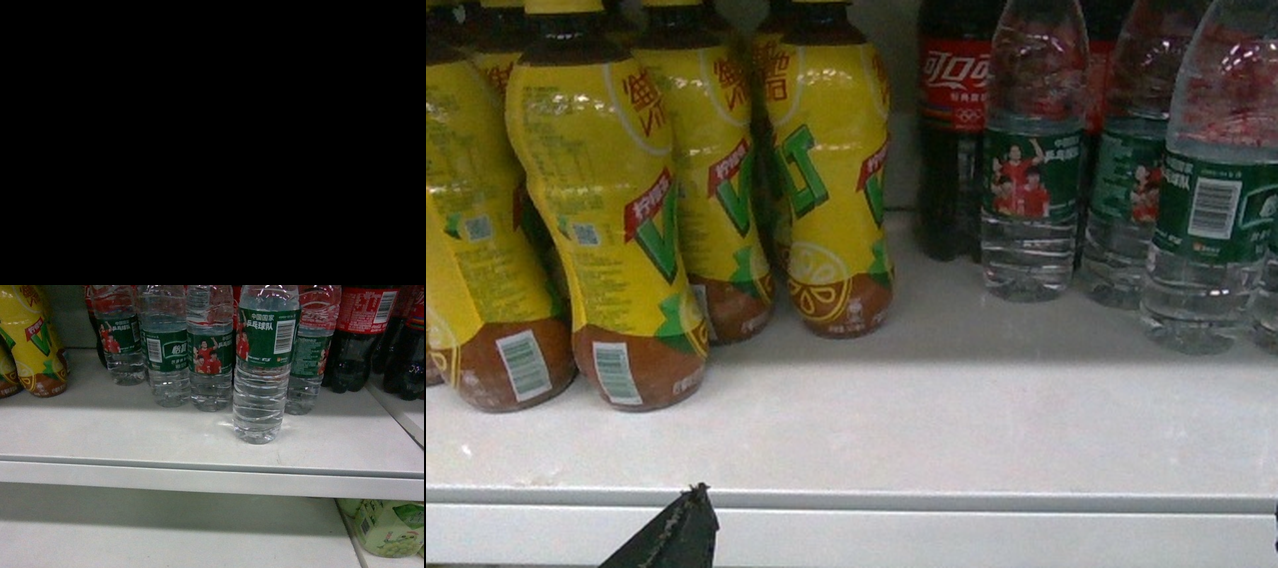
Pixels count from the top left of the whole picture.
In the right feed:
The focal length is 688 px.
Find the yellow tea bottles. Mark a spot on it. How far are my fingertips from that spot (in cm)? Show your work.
Where the fingertips would meet: pixel (988, 521), depth ≈ 10.0 cm
Yellow tea bottles: pixel (610, 195), depth ≈ 29.8 cm
Forward = object depth − fingertip depth = 29.8 − 10.0 = 19.8 cm
Right of the fingertips ≈ -14.7 cm
Down from the fingertips ≈ -9.7 cm
Distance = √(forward² + right² + down²) = √(19.8² + (-14.7)² + (-9.7)²) = 26.5 cm
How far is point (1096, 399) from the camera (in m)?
0.37
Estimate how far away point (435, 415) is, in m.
0.36
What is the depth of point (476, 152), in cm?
29.9
